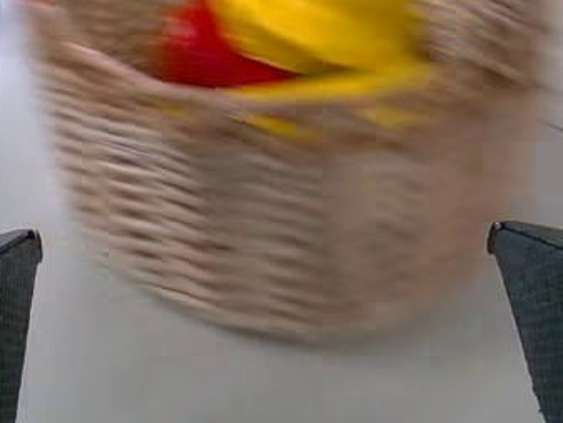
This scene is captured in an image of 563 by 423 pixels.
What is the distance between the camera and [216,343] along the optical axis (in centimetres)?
22.4

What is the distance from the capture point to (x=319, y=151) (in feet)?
0.554

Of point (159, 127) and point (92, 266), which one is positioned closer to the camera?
point (159, 127)

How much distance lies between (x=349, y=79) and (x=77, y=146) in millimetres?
136

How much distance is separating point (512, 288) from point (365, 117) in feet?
0.243

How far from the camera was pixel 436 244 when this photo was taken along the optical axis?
0.694 feet

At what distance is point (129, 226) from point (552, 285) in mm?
146

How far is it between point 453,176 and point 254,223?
0.058m

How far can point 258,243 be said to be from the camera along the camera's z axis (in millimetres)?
191

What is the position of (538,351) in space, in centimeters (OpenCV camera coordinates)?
(3.5, 1.9, 9.4)

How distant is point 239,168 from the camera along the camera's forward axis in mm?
174

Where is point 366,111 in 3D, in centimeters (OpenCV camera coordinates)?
(2.1, -2.5, 16.6)

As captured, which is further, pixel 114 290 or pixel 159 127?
pixel 114 290

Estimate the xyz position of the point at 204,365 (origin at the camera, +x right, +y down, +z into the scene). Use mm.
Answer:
(-26, 51, 217)

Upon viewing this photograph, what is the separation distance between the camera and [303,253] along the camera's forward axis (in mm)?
193

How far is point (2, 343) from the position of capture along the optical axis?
0.264 feet

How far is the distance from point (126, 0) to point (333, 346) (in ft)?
0.590

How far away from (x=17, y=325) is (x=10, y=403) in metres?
0.011

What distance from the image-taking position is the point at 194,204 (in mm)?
188

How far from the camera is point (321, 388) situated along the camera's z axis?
8.34 inches
